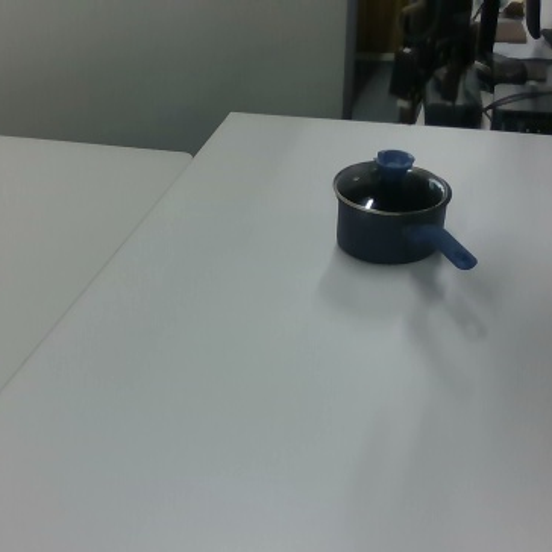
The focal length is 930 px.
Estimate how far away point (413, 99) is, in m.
1.212
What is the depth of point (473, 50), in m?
1.244
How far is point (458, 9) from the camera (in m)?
1.139
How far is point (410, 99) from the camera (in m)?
1.208
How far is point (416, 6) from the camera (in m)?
1.160
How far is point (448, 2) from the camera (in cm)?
113.1
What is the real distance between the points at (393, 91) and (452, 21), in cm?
10.7
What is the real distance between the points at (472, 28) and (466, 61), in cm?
4.9
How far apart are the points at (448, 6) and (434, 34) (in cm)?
3.6
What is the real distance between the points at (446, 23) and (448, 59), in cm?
7.5
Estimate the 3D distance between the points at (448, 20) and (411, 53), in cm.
5.7
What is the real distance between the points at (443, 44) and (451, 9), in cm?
6.1
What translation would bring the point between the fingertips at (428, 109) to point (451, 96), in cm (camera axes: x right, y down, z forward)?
3.5, -2.3, 1.5
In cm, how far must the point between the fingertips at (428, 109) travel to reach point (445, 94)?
4.5
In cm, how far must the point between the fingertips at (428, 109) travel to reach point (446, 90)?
4.6
